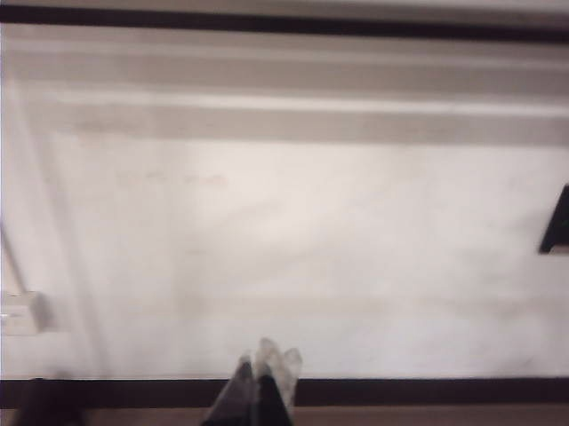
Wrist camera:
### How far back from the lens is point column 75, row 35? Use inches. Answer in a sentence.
In this image, the depth of point column 75, row 35 is roughly 17.0 in.

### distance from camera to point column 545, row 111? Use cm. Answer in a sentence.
The z-distance from the camera to point column 545, row 111 is 52.7 cm.

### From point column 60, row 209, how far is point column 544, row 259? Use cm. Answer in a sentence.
In the real scene, point column 60, row 209 and point column 544, row 259 are separated by 73.0 cm, point to point.

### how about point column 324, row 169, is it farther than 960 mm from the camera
no

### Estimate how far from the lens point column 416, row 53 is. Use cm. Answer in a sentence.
In this image, the depth of point column 416, row 53 is roughly 47.5 cm.

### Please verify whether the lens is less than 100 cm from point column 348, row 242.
yes

